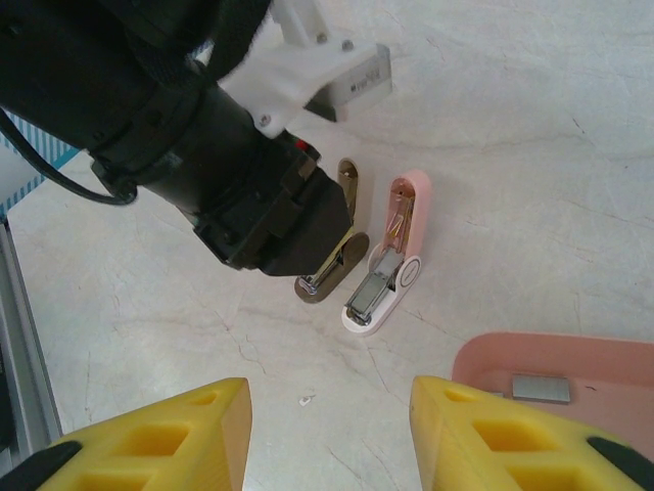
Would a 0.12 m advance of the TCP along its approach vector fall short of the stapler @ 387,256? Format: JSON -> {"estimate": true}
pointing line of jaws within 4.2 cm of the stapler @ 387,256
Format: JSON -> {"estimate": false}
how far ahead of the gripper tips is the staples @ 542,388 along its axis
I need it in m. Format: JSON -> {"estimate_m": 0.089}
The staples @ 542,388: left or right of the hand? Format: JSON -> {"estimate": "right"}
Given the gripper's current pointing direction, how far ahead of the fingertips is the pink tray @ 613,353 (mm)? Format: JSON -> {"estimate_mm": 76}
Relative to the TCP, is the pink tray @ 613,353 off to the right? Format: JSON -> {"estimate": true}
